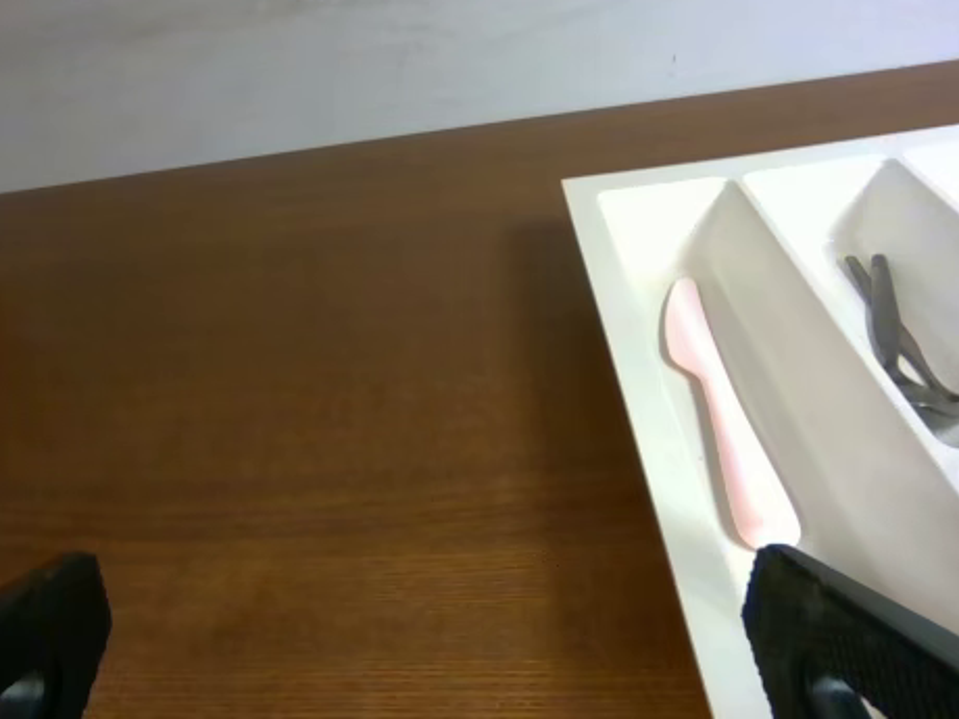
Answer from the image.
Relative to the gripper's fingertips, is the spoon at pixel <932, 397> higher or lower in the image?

higher

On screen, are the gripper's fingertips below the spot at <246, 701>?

no

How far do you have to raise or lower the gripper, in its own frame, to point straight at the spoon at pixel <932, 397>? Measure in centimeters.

7.6 down

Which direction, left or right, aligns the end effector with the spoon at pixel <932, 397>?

right

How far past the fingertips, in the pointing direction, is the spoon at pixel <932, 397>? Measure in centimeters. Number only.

18.1

